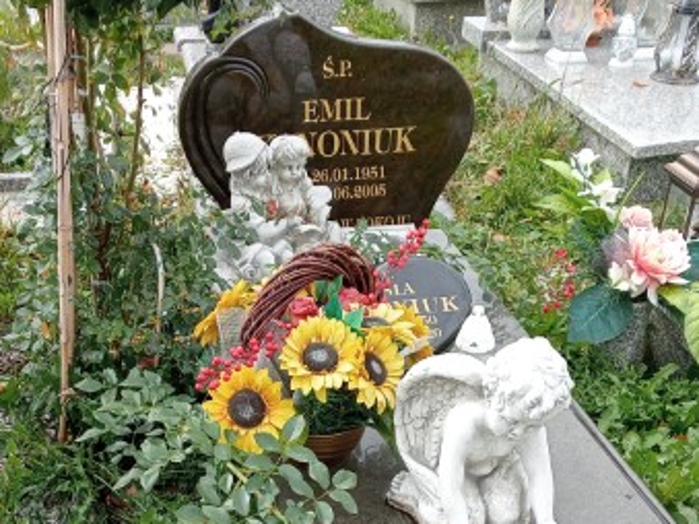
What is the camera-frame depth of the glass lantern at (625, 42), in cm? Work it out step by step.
Edge pixels: (627, 11), (619, 67)
Actual span across the view ≈ 24.2 cm
Span in pixels = √((627 − 619)² + (67 − 11)²) = 57 px
Focal length ≈ 1060 px
Depth = focal length × actual span / span in pixels = 1060 × 24.2 / 57 = 450.0 cm
